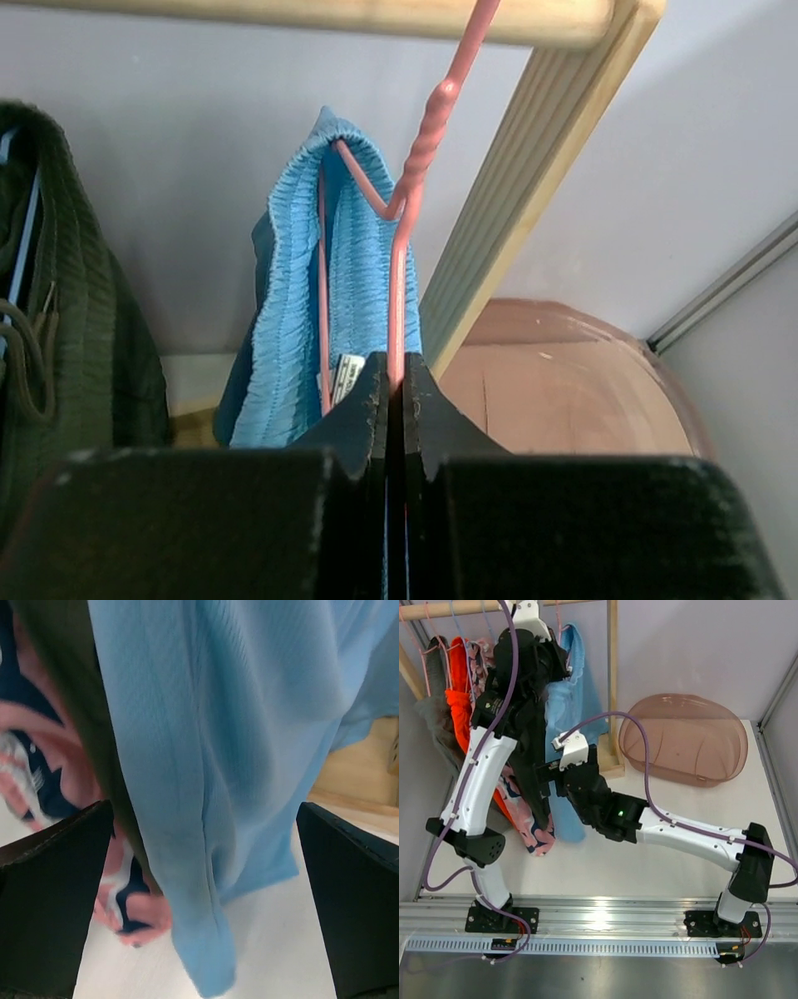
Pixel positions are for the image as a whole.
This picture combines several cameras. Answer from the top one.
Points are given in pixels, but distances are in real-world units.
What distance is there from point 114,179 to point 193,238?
0.094 metres

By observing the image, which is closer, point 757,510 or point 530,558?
point 530,558

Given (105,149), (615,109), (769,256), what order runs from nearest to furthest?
(105,149)
(615,109)
(769,256)

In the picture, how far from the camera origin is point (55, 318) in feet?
0.927

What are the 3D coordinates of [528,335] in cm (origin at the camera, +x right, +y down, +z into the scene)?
(18.8, 3.8, 77.5)

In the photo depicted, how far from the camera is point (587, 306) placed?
78.9 cm

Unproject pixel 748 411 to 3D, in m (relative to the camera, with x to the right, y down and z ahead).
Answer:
(0.543, 0.158, 0.778)

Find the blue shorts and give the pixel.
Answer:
(299, 288)

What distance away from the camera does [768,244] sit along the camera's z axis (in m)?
0.726

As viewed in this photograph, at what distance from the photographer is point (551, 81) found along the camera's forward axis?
225 millimetres

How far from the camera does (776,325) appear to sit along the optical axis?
735mm

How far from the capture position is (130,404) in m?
0.375

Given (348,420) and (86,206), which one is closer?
(348,420)

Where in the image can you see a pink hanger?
(405, 225)

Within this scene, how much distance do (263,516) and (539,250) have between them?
641mm

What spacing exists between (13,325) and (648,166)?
590 mm

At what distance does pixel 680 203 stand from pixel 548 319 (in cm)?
23.9

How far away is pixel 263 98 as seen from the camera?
39.1cm

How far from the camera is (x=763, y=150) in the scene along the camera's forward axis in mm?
568
